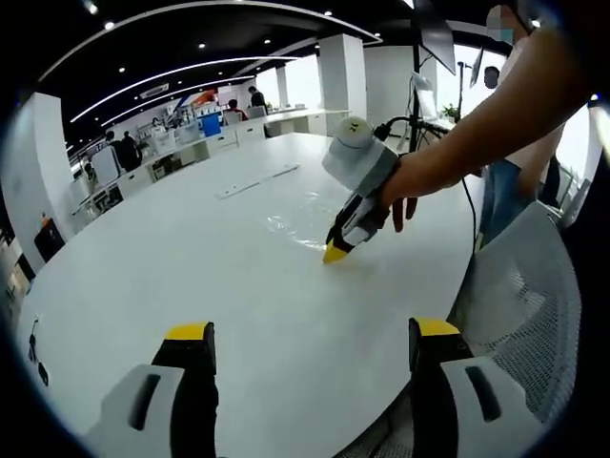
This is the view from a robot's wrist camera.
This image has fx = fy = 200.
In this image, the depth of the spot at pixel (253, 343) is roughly 215 millimeters.
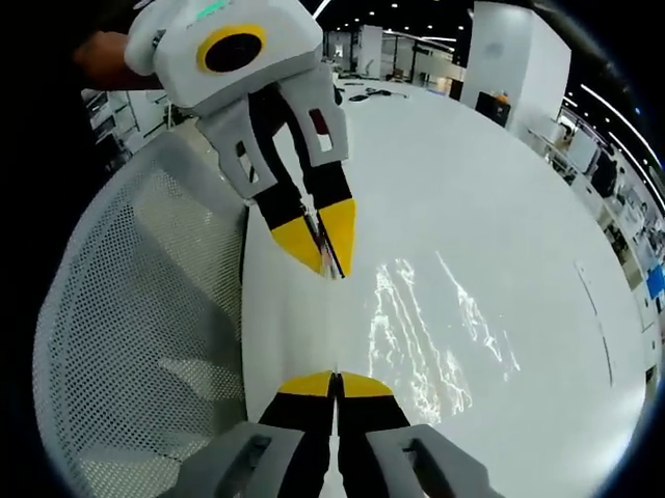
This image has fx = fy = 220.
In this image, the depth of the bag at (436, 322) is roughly 191 millimeters.
